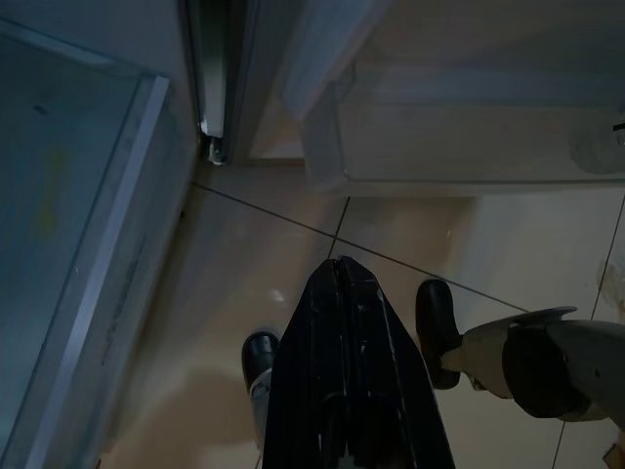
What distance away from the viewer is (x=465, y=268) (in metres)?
0.767

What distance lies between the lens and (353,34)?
190 millimetres

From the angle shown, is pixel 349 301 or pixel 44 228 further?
pixel 44 228

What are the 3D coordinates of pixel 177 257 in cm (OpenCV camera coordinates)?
(-23.1, 4.3, 65.4)

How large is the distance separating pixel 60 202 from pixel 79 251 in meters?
0.041

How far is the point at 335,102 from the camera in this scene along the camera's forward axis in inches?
13.12

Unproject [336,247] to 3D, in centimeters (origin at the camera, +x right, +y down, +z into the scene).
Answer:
(3.6, 2.9, 70.7)

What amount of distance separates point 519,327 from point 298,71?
340mm

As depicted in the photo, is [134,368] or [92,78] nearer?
[92,78]

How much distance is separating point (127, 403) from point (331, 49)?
0.632 meters

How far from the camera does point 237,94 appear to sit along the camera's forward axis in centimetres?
34.7

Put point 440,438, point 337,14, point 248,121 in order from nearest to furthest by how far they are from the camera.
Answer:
point 440,438, point 337,14, point 248,121

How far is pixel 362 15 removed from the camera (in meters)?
0.174

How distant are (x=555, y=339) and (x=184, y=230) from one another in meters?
0.545

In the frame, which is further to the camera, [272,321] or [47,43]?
[272,321]

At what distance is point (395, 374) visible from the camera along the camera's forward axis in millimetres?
69

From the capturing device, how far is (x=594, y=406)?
32.7cm

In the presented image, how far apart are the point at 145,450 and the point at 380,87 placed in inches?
25.39

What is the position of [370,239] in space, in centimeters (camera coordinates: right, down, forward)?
(9.8, 1.5, 71.2)

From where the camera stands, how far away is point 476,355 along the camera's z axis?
500mm

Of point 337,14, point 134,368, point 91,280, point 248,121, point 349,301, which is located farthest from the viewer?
point 134,368

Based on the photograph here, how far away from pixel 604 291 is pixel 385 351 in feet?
3.306

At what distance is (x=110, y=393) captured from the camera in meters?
0.491
